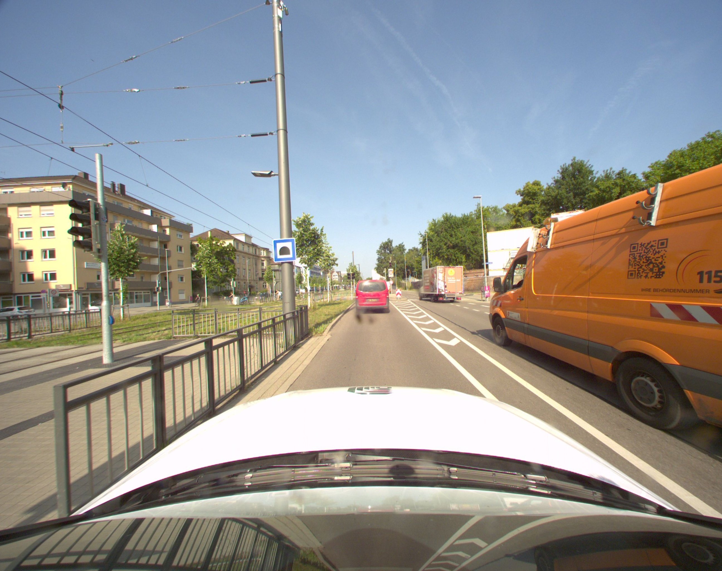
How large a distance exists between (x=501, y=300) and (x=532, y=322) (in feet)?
4.35

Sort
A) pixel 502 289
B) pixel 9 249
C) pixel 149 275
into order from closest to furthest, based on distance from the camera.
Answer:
pixel 502 289
pixel 9 249
pixel 149 275

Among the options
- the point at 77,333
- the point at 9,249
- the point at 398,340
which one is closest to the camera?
the point at 398,340

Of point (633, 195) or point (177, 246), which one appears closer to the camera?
point (633, 195)

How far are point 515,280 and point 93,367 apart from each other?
911 centimetres

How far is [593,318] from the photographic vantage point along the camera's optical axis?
3.52 m

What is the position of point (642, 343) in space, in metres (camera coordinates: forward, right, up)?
(2.87, 2.94, -0.63)

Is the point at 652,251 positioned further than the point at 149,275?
No

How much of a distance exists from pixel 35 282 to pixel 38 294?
1.51 meters

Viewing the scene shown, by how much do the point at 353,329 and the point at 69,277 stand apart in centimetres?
4429

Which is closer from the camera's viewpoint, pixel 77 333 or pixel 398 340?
pixel 398 340

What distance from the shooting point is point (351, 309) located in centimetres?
1745

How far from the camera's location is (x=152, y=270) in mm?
44084

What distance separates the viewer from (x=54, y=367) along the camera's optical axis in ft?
18.9

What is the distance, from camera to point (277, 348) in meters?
5.59

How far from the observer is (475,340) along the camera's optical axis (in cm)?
711

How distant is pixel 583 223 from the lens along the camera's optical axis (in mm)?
3875

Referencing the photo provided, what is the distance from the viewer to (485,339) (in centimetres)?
713

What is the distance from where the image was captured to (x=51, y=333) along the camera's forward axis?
13147 mm

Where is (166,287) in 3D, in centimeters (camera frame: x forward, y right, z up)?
(4687, -3464, -63)

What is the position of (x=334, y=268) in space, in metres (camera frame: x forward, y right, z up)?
(26.12, -3.03, 1.42)

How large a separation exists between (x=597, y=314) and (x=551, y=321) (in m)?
0.98

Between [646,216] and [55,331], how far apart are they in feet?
70.4
